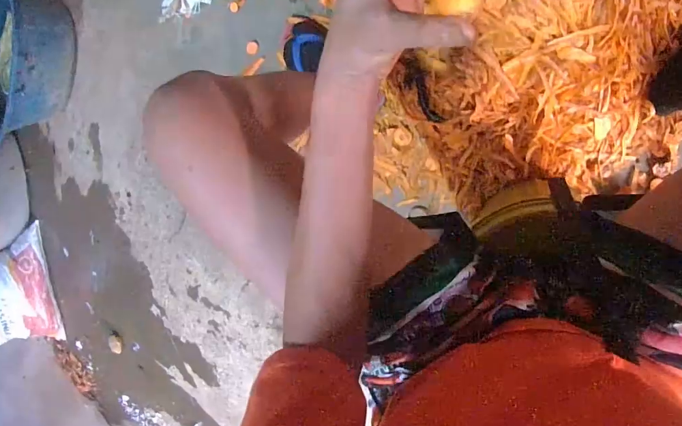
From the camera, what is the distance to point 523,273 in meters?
0.404

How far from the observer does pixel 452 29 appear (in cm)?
19.3

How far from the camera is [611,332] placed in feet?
1.063

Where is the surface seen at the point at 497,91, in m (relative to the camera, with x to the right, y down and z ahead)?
(0.241, -0.191, 0.609)

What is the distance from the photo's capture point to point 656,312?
12.07 inches

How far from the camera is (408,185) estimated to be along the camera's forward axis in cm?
82.1

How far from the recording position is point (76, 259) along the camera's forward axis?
56.79 inches

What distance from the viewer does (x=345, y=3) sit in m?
0.256

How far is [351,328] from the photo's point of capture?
336mm

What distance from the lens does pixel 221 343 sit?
1197mm
